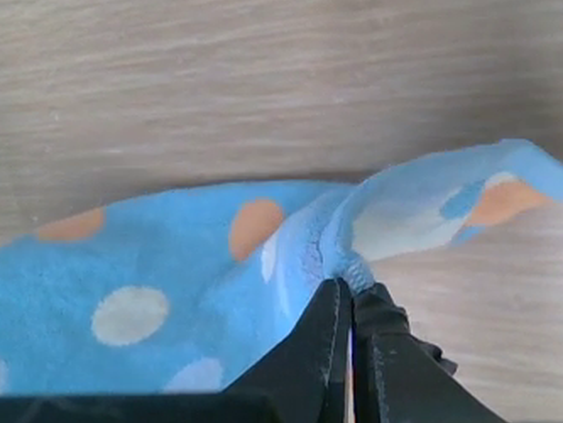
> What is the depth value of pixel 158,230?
About 45.3 cm.
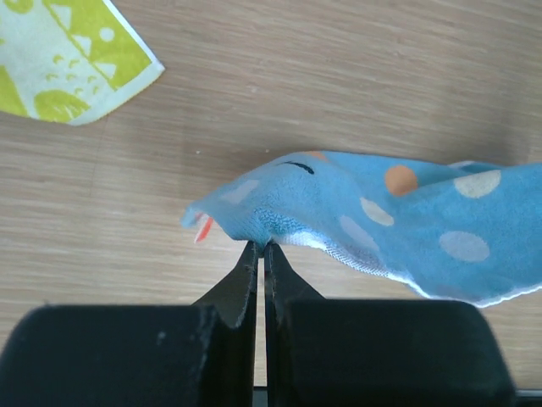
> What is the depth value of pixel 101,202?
About 37.5 cm.
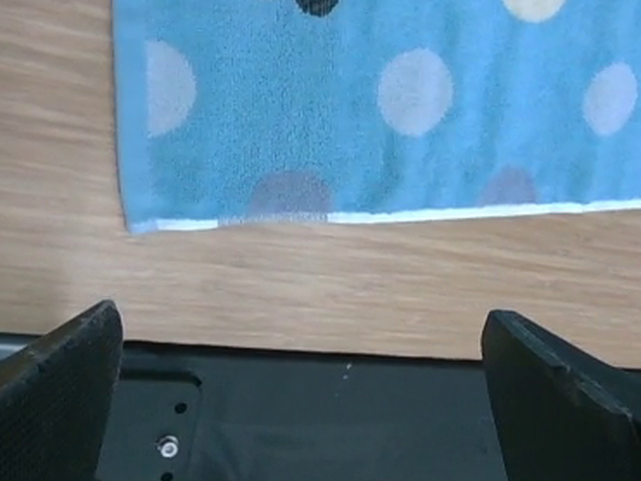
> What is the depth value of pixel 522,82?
About 37.3 cm.
